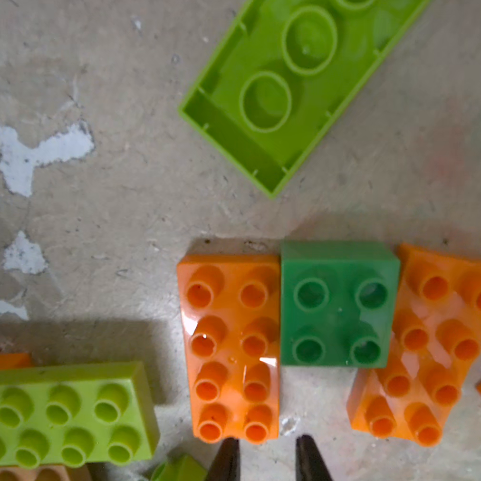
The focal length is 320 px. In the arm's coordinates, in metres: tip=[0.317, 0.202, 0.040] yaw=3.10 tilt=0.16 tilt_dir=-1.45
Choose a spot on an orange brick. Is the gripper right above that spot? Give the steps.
Orange brick: pixel (232, 346)
Spot straight below the gripper: (268, 413)
Offset right in the image ≈ -0.012 m
Offset up in the image ≈ 0.024 m
Image right, in the arm's axes = (cos(yaw), sin(yaw)) = (cos(3.10), sin(3.10)) = (-0.999, 0.042)
Image up, in the arm's axes = (-sin(yaw), cos(yaw)) = (-0.042, -0.999)
Move = offset right × image right + offset up × image up = -0.012 × (-0.999, 0.042) + 0.024 × (-0.042, -0.999) = (0.011, -0.024) m
Target = tip + move = (0.317, 0.202) + (0.011, -0.024) = (0.328, 0.178) m
Distance to move = √(0.011² + (-0.024)²) = 0.026 m
Lined up (within 0.02 m)? 0.026 ≥ 0.02, so no
